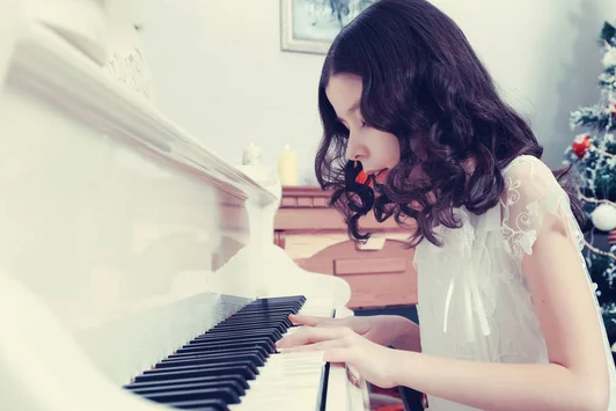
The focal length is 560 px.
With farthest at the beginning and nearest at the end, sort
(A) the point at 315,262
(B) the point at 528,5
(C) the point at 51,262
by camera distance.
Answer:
(B) the point at 528,5 > (A) the point at 315,262 > (C) the point at 51,262

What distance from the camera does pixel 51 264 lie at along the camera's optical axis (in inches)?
17.2

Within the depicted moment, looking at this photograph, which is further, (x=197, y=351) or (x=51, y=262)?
(x=197, y=351)

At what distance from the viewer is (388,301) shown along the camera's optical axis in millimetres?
2168

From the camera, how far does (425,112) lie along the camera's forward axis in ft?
3.10

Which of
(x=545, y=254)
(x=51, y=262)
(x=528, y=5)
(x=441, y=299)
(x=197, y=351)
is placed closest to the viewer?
(x=51, y=262)

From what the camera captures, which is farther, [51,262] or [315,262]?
[315,262]

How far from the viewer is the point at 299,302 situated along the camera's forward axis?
3.87 feet

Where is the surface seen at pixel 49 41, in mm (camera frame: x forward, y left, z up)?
(311, 145, 92)

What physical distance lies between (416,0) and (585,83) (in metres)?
2.55

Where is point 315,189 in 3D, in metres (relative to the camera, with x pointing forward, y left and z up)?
(2.03, -0.03, 0.06)

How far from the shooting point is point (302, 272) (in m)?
1.49

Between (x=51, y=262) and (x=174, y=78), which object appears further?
(x=174, y=78)

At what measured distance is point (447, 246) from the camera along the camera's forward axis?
1.02 meters

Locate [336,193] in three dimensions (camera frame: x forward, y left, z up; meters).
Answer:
(1.31, -0.07, 0.03)

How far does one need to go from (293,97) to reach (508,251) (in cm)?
185

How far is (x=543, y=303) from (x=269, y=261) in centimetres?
80

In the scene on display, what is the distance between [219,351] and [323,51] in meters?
2.19

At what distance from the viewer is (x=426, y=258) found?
1102mm

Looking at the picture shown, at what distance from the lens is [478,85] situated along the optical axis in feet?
3.20

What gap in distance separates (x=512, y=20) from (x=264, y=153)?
1.56 meters

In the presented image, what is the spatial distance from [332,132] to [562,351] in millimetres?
612

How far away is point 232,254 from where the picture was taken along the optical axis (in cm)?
112
